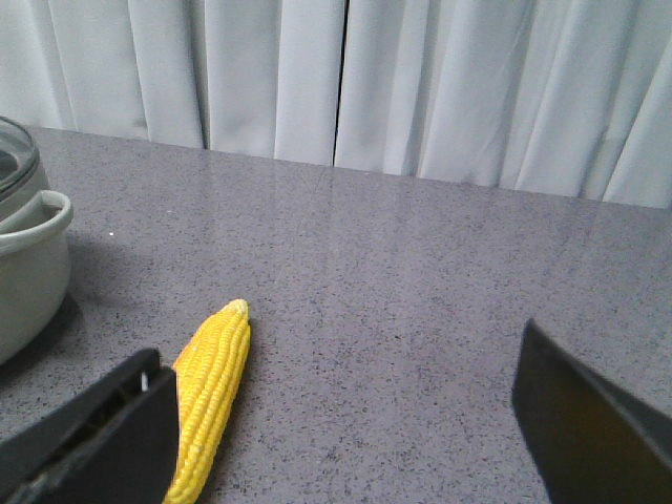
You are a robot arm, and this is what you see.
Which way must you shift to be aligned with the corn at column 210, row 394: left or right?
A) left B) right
A

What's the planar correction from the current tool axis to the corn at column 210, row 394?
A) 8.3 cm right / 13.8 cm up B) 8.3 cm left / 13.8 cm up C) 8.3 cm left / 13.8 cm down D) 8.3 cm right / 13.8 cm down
C

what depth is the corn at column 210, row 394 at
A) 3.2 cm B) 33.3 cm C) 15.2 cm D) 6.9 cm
B

